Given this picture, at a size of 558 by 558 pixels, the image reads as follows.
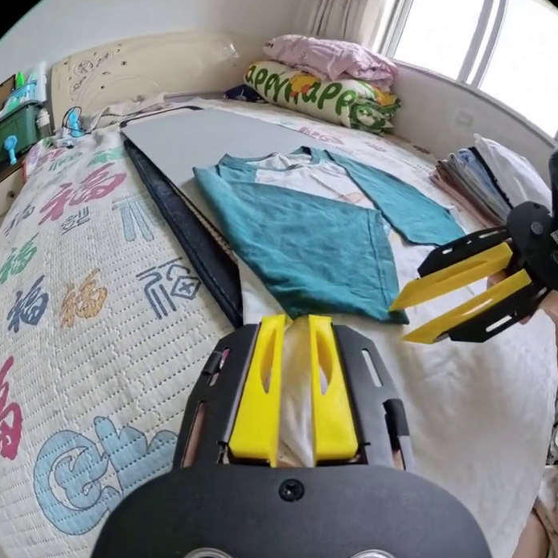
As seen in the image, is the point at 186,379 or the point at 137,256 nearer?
the point at 186,379

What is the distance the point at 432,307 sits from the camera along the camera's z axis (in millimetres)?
329

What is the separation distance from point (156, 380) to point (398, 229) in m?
0.562

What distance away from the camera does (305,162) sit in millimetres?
714

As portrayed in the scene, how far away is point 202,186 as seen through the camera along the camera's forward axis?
48.9 cm

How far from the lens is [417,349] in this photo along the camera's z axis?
0.285m

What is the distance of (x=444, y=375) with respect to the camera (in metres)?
0.262

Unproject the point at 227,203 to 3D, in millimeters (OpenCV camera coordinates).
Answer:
(-104, -153, 442)

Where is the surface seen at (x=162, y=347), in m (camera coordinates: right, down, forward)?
(-0.162, 0.089, 0.281)

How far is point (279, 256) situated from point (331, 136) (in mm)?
1241

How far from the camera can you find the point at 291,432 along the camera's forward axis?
0.221 metres

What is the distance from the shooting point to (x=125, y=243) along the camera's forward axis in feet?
1.338

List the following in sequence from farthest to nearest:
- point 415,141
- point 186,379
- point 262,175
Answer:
1. point 415,141
2. point 262,175
3. point 186,379

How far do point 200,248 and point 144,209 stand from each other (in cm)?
24.3

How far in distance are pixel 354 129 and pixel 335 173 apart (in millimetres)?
1608

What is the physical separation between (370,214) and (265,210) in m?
0.250

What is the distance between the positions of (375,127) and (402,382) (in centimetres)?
247.6

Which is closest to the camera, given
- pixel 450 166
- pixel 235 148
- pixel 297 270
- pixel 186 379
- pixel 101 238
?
pixel 186 379

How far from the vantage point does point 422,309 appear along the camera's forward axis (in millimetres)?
326

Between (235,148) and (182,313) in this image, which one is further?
(235,148)

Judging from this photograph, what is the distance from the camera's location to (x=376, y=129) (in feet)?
6.299

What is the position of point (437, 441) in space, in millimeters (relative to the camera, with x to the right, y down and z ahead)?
(214, 212, 205)
